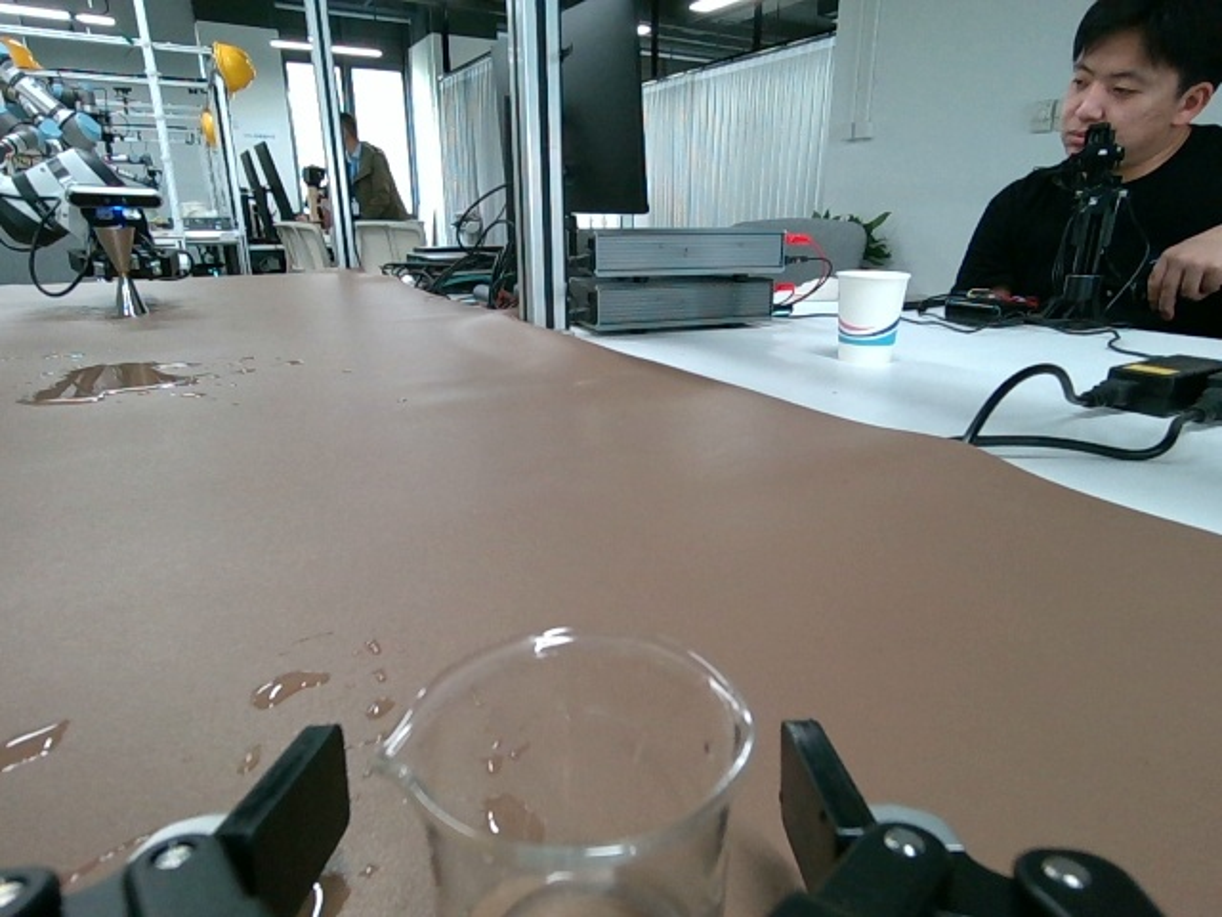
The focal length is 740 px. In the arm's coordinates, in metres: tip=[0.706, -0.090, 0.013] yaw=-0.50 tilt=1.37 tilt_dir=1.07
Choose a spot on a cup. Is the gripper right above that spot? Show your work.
Cup: pixel (569, 763)
Going straight down, the gripper lands at: (568, 806)
Gap right in the image ≈ 0.000 m
Gap up in the image ≈ 0.015 m
Image right, in the arm's axes = (cos(yaw), sin(yaw)) = (cos(-0.50), sin(-0.50)) = (0.878, -0.479)
Image up, in the arm's axes = (-sin(yaw), cos(yaw)) = (0.479, 0.878)
Move = gap right × image right + gap up × image up = 0.000 × (0.878, -0.479) + 0.015 × (0.479, 0.878) = (0.007, 0.013) m
New position = tip + move = (0.706, -0.090) + (0.007, 0.013) = (0.713, -0.077) m
Distance to move = √(0.007² + 0.013²) = 0.015 m
Lined up (within 0.02 m)? 0.015 < 0.02, so yes
